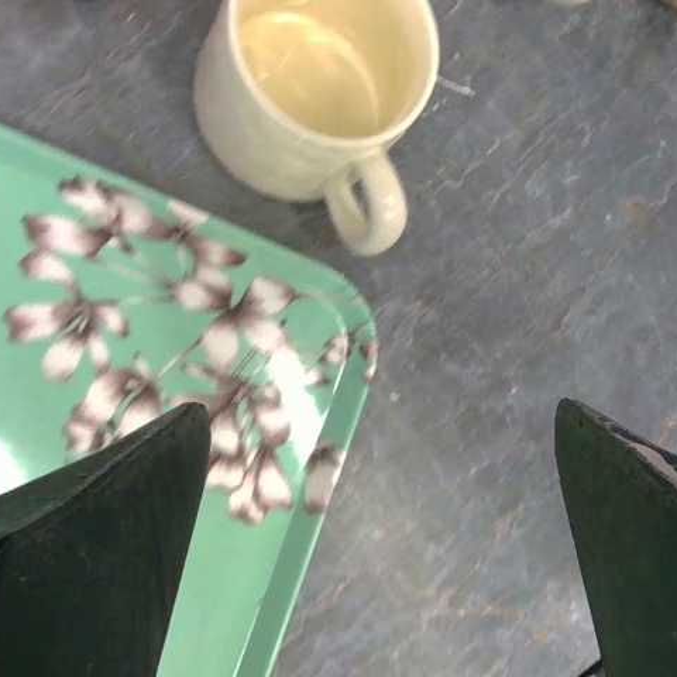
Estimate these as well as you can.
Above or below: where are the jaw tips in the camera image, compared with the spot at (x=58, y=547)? Above
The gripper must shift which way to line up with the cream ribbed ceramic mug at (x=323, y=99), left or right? Left
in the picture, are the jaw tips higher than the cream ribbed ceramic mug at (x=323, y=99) No
